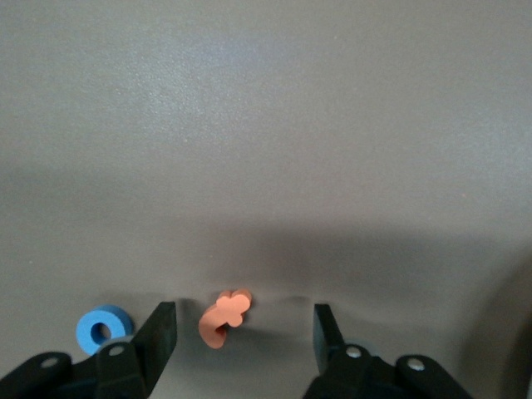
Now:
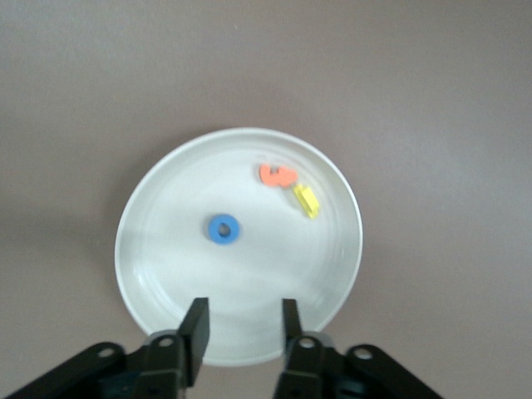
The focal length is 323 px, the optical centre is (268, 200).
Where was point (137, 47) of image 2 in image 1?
[490, 116]
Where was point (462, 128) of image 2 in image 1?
out of view
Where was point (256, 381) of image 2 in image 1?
out of view
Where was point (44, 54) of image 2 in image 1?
[366, 158]
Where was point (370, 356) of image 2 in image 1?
on the gripper
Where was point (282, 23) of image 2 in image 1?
out of view
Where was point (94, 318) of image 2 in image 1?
out of view
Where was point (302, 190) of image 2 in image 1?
out of view
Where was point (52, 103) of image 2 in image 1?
[380, 223]
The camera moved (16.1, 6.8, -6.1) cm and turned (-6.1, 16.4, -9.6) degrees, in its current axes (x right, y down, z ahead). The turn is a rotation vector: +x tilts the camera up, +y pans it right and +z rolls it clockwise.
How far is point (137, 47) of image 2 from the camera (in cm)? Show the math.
In image 1: (490, 116)
Lens distortion: small
Without the rotation = (490, 116) rotated by (6.1, -16.4, 9.6) degrees = (389, 120)
Disparity in x = 389 - 137 = 252 px
Pixels from centre = 389 - 268 = 121 px
Depth = (focal length * move right - pixels from centre * move ahead) / disparity = (323 * 16.1 - 121 * (-6.1)) / 252 = (5200.3 - (-738.1)) / 252 = 5938.4 / 252 = 23.6 cm
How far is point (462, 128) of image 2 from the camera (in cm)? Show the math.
In image 1: out of view, so can't triangulate
Depth by eye ~ 30.8 cm
